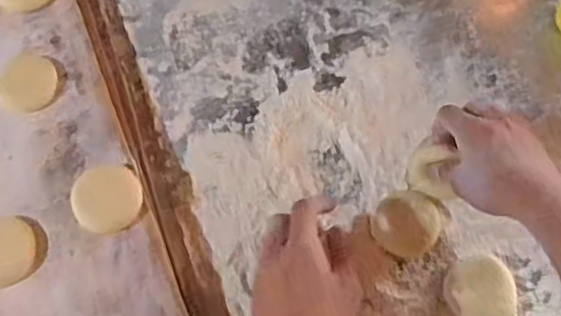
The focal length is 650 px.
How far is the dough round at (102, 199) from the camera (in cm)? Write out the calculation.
Opposite edges: (70, 199), (144, 199)
Physical size ≈ 6.7 cm
Size in the image = 144 - 70 = 74 px
Distance = focal length * physical size / size in the image = 650 * 6.7 / 74 = 58.9 cm
